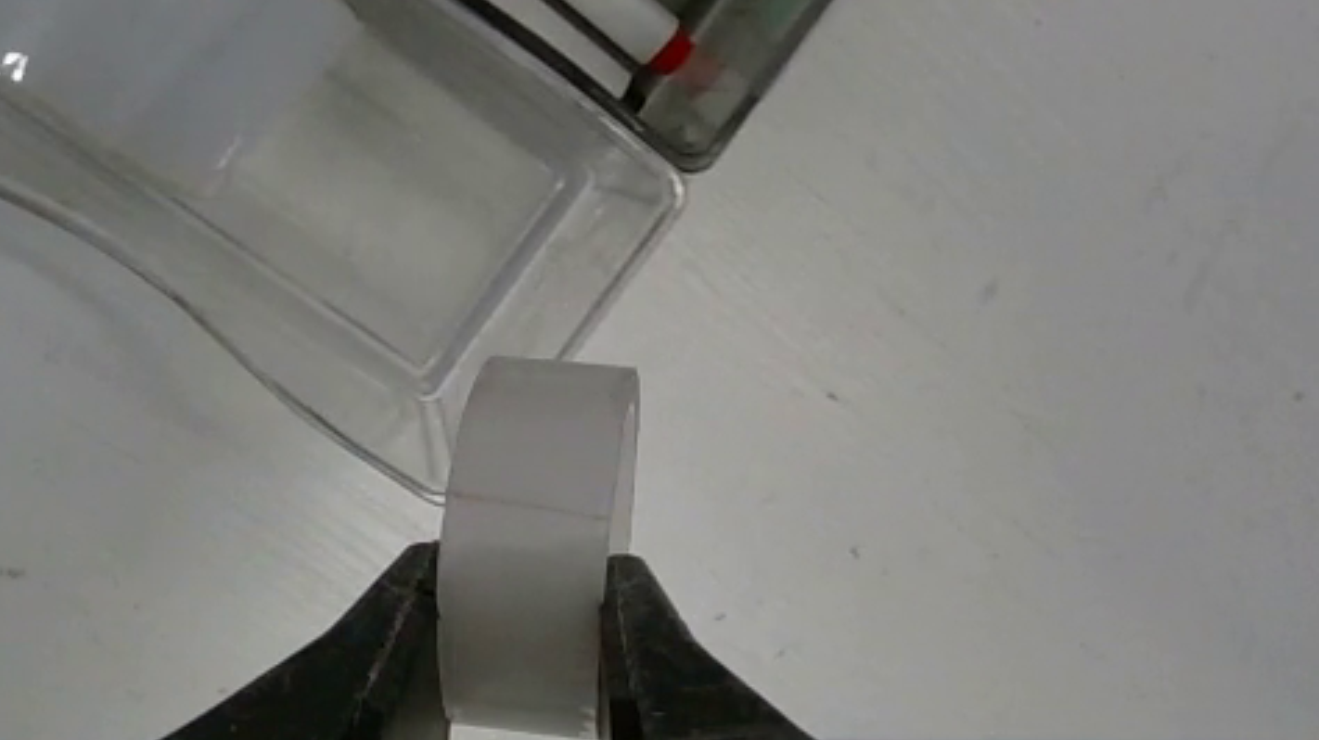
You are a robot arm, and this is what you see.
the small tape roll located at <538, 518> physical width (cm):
2.0
